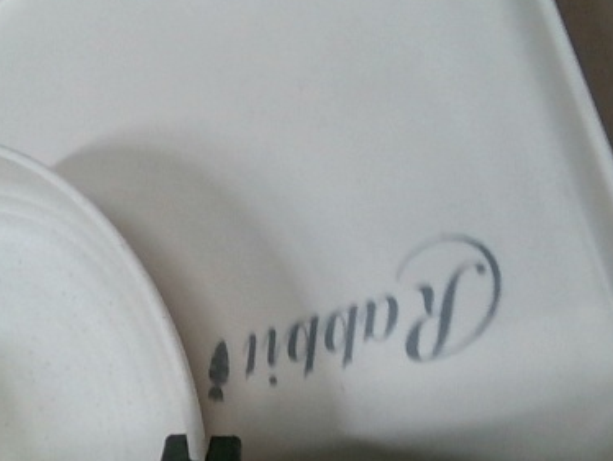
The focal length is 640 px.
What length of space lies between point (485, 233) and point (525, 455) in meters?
0.049

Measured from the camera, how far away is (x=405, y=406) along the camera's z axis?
154 mm

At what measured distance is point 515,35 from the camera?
15.5 cm

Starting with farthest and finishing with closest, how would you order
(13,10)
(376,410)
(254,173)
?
(13,10) → (254,173) → (376,410)

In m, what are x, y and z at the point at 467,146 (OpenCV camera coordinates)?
(0.038, -0.020, 0.156)

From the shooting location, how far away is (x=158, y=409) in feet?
0.541

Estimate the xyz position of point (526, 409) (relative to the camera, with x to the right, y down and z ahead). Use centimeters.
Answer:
(4.7, 3.9, 14.1)

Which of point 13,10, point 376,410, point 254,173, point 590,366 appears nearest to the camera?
point 590,366

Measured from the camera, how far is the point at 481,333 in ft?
0.487

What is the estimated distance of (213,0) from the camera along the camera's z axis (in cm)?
19.7

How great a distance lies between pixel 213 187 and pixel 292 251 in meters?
0.033

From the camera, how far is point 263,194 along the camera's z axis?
180mm

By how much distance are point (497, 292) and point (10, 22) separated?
0.690 ft

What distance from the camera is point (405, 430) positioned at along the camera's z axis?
153 mm

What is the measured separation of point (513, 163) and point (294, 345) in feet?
0.233

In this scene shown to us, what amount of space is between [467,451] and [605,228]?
0.057 m

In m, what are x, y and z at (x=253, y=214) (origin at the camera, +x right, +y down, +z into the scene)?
(-0.015, -0.005, 0.181)

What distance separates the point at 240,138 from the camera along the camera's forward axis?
0.186 metres

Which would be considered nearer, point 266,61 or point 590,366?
point 590,366

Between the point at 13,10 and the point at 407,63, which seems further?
the point at 13,10

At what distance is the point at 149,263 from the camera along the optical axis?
0.639ft

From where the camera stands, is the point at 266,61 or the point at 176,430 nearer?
the point at 176,430

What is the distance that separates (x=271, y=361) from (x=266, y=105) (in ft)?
0.237
